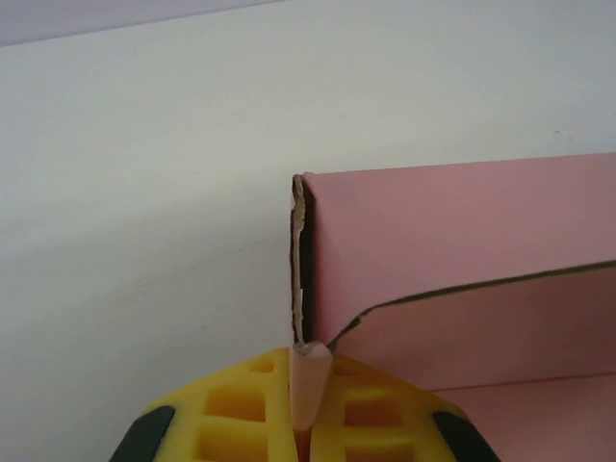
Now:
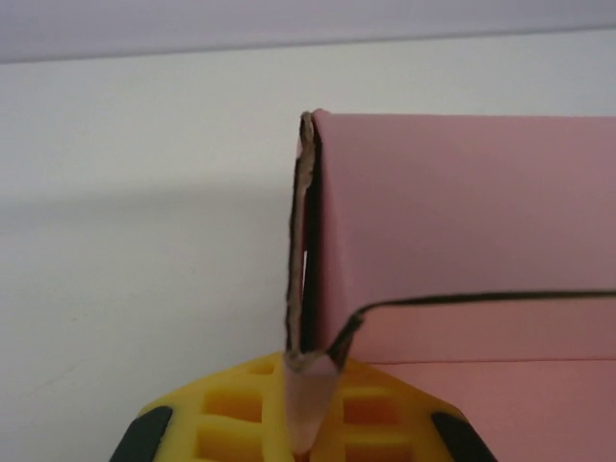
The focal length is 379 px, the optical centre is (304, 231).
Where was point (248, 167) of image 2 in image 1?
[43, 178]
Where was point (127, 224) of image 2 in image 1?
out of view
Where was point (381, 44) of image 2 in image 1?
[207, 18]
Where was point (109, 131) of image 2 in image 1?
out of view
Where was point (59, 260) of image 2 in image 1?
out of view
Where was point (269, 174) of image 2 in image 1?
[72, 180]
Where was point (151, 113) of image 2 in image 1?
out of view
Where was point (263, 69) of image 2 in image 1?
[64, 63]
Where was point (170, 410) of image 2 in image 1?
on the gripper
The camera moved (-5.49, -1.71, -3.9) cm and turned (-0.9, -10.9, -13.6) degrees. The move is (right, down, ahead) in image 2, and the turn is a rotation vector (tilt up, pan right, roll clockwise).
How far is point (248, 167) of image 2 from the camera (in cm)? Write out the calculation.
Match in image 1: (43, 178)
Lens distortion: small
Without the rotation = (43, 178) rotated by (0.9, 10.9, 13.6) degrees = (155, 131)
Shift in x = 155 - 248 = -93 px
Pixels from centre = 155 - 304 = -149 px
Depth = (focal length * move right - pixels from centre * move ahead) / shift = (379 * (-5.49) - (-149) * (-3.9)) / (-93) = (-2080.71 - 581.1) / (-93) = -2661.81 / (-93) = 28.6 cm
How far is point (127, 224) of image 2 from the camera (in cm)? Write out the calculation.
Match in image 1: out of view, so can't triangulate
Estimated depth ~ 24.4 cm
